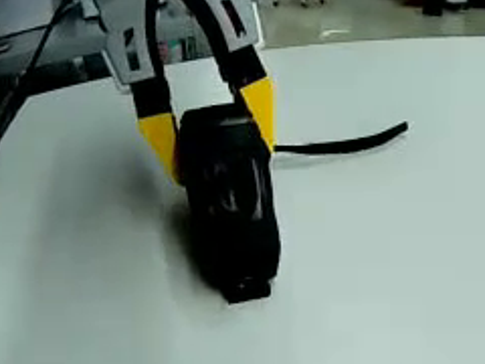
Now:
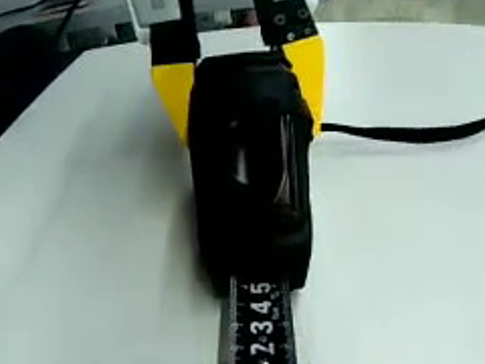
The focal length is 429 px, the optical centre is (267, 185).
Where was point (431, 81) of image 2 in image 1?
[348, 97]
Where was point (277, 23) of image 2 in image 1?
[234, 71]
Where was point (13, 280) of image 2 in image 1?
[33, 308]
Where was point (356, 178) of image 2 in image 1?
[302, 187]
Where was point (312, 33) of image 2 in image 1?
[261, 75]
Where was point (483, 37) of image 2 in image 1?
[388, 49]
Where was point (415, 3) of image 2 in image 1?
[313, 13]
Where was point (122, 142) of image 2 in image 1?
[89, 178]
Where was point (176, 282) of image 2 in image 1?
[181, 285]
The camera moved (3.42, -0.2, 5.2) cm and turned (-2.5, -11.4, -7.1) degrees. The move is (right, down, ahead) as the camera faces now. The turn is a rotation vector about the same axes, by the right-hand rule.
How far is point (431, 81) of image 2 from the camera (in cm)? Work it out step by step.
In image 1: (348, 97)
Lens distortion: too large to triangulate
Estimated depth ~ 35.3 cm
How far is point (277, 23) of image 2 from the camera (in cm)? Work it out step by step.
In image 1: (234, 71)
Lens distortion: too large to triangulate
Estimated depth ~ 20.0 cm
